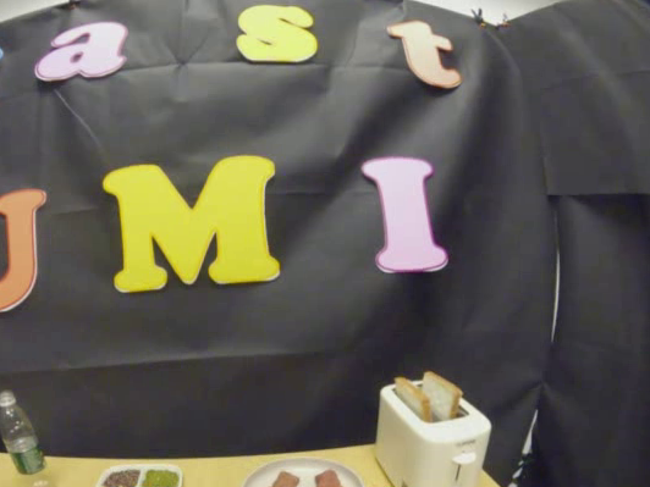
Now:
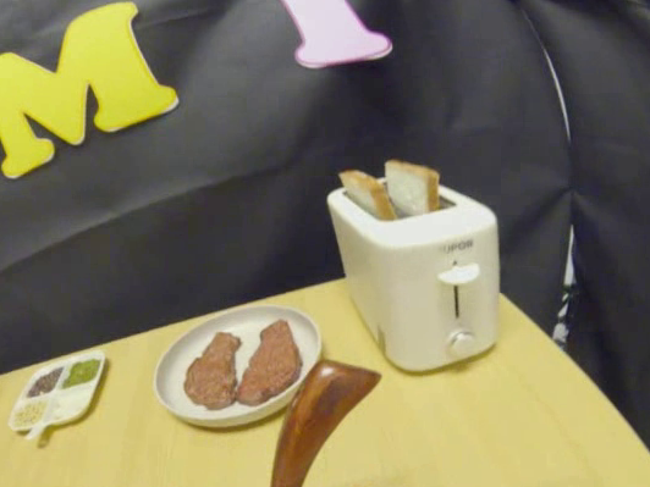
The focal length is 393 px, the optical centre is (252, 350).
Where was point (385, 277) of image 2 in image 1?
[417, 455]
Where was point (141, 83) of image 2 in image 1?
[256, 248]
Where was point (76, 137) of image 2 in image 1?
[189, 277]
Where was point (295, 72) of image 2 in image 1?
[372, 273]
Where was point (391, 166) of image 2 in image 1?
[429, 377]
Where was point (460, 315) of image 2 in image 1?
[457, 480]
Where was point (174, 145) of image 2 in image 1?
[264, 312]
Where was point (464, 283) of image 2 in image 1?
[465, 463]
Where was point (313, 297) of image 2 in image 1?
[349, 455]
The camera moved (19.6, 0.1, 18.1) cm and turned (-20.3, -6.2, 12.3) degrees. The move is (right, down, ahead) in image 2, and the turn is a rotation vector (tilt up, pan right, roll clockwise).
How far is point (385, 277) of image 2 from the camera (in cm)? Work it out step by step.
In image 1: (417, 455)
Lens distortion: too large to triangulate
Estimated depth ≈ 31.5 cm
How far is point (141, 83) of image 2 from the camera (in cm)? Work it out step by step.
In image 1: (256, 248)
Lens distortion: too large to triangulate
Estimated depth ≈ 48.6 cm
